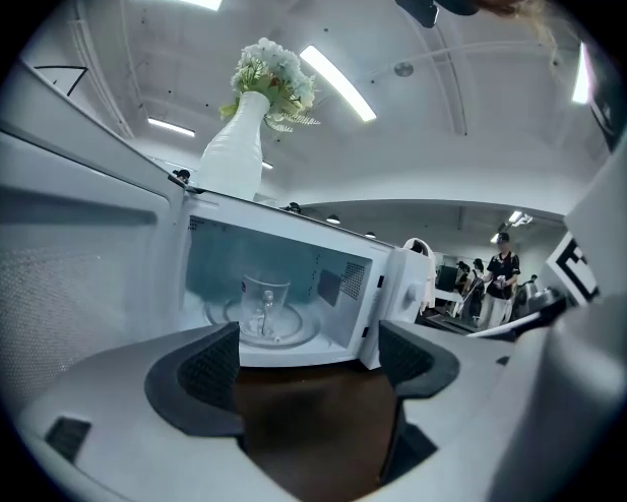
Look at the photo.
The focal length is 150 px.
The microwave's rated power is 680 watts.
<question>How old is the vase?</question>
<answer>The photo doesn't show how old the vase is, so I can't tell.</answer>
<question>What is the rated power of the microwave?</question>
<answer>680 watts</answer>
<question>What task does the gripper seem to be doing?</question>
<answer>Using a microwave with a cup inside</answer>
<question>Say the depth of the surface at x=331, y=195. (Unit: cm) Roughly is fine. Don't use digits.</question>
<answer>Three hundred eighty centimetres.</answer>
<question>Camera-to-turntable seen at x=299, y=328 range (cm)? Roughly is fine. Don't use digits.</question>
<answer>Thirty centimetres.</answer>
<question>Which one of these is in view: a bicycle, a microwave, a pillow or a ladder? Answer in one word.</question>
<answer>Microwave</answer>
